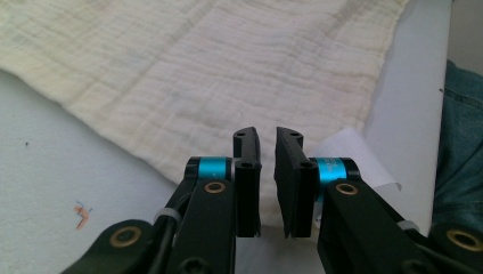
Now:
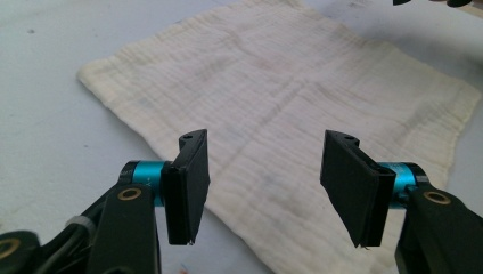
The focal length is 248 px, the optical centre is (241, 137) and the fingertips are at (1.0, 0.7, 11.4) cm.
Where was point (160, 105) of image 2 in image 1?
[41, 41]
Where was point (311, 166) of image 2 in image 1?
[229, 74]
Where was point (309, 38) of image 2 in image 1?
out of view
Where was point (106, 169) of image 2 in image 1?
out of view
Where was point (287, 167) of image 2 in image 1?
[201, 79]
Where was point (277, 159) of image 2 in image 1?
[188, 74]
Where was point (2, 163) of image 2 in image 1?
out of view
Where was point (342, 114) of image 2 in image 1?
[266, 18]
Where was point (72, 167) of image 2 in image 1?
out of view
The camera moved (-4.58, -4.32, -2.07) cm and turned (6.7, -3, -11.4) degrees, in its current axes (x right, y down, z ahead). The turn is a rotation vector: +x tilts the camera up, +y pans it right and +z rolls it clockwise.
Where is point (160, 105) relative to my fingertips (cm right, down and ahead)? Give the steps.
Same point in image 1: (41, 41)
Lens distortion: small
With the camera's turn undone = (41, 41) rotated by (-6.7, 3, 11.4) degrees = (88, 43)
Shift in x = 88 − 160 = -72 px
Pixels from centre = 88 − 241 = -153 px
Depth = (focal length × move right − pixels from centre × move ahead) ÷ shift = (248 × (-4.58) − (-153) × (-2.07)) ÷ (-72) = (-1135.84 − 316.71) ÷ (-72) = -1452.55 ÷ (-72) = 20.2 cm
Right of the camera = (x − centre x) × depth ÷ focal length = (160 − 241) × 20.2 ÷ 248 = -6.6 cm
Down from the camera = (y − centre y) × depth ÷ focal length = (105 − 137) × 20.2 ÷ 248 = -2.6 cm
From the fingertips = (right, down, depth) − fingertips = (-6.6, -2.6, 20.2) − (1.0, 0.7, 11.4) = (-7.6, -3.3, 8.8) cm
Between the fingers? no
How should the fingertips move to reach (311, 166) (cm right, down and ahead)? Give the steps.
Same point in image 1: (229, 74)
Lens distortion: small
With the camera's turn undone = (229, 74) rotated by (-6.7, 3, 11.4) degrees = (252, 104)
Shift in y = 104 − 166 = -62 px
Pixels from centre = 104 − 137 = -33 px
Depth = (focal length × move down − pixels from centre × move ahead) ÷ shift = (248 × (-4.32) − (-33) × (-2.07)) ÷ (-62) = (-1071.36 − 68.31) ÷ (-62) = -1139.67 ÷ (-62) = 18.4 cm
Right of the camera = (x − centre x) × depth ÷ focal length = (311 − 241) × 18.4 ÷ 248 = 5.2 cm
Down from the camera = (y − centre y) × depth ÷ focal length = (166 − 137) × 18.4 ÷ 248 = 2.2 cm
From the fingertips = (right, down, depth) − fingertips = (5.2, 2.2, 18.4) − (1.0, 0.7, 11.4) = (4.2, 1.5, 7.0) cm
Between the fingers? no
